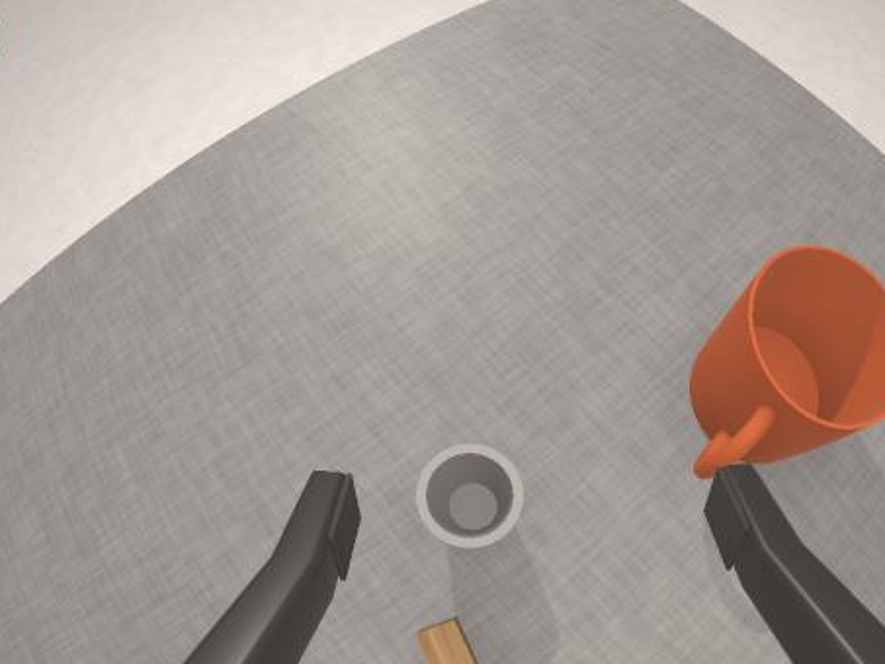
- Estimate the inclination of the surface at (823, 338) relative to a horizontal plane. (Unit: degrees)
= 87
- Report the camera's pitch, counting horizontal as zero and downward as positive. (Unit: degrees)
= 66
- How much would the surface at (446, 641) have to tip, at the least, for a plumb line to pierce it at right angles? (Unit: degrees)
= 0
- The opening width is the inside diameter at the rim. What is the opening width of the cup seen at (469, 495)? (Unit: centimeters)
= 3.9
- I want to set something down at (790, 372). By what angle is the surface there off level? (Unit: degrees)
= 0
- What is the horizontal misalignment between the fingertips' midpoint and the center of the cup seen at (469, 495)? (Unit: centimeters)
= 2.5
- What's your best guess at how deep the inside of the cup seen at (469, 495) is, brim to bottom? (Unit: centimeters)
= 5.5
